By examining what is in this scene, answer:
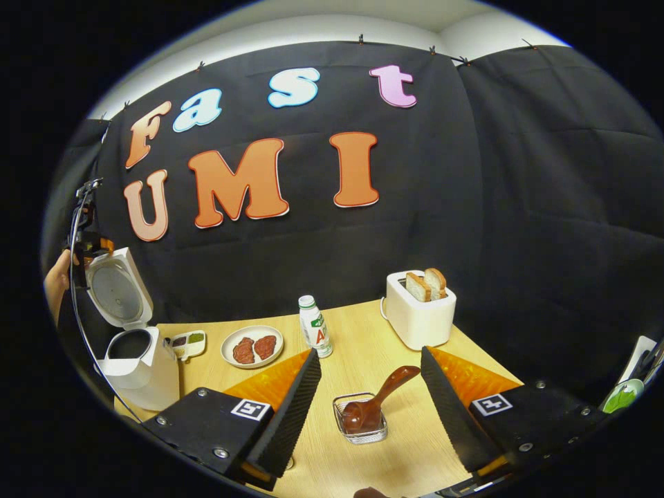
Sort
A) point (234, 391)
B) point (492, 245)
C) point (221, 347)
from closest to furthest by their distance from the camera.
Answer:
point (234, 391) → point (221, 347) → point (492, 245)

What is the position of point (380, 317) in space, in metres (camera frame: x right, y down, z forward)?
(0.139, 0.231, 0.626)

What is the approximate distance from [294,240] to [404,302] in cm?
42.5

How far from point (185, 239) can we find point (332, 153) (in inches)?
24.08

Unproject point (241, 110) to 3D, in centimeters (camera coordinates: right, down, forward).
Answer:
(-34.0, -54.5, 59.1)

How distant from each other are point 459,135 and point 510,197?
0.358 meters

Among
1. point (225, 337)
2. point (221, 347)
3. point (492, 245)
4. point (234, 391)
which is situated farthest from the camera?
point (492, 245)

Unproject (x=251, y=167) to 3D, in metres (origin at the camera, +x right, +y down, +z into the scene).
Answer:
(-0.268, -0.297, 0.647)

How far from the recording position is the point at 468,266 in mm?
834

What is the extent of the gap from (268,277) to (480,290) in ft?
2.756

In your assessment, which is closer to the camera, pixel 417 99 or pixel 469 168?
pixel 417 99

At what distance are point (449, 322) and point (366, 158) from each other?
2.010ft

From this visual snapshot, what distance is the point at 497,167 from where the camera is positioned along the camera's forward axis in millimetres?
631

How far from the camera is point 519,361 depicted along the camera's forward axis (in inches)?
21.20

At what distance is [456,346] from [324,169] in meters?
0.691

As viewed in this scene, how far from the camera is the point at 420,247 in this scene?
795 millimetres

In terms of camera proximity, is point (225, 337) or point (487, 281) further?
point (487, 281)

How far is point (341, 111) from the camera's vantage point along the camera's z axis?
636 mm

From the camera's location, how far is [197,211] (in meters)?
0.667

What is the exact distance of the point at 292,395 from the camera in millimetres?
84

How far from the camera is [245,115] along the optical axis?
0.599 m

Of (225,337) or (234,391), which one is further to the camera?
(225,337)

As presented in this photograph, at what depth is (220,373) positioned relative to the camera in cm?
43.5
